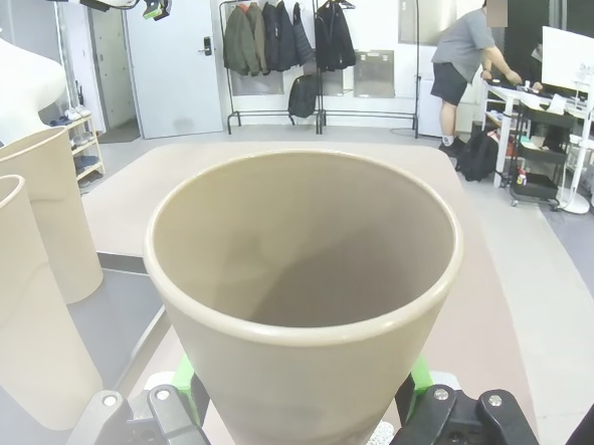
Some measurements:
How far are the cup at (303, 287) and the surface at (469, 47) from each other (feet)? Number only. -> 9.3
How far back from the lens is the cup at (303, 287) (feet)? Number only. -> 0.5
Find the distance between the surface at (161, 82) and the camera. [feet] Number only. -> 12.3
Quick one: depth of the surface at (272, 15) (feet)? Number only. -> 10.4
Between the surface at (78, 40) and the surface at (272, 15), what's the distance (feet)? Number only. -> 8.4
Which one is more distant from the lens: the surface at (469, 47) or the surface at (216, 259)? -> surface at (469, 47)
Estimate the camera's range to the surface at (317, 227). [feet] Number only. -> 0.4
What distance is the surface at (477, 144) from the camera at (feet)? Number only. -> 8.4
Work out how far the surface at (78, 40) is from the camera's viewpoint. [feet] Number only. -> 11.8
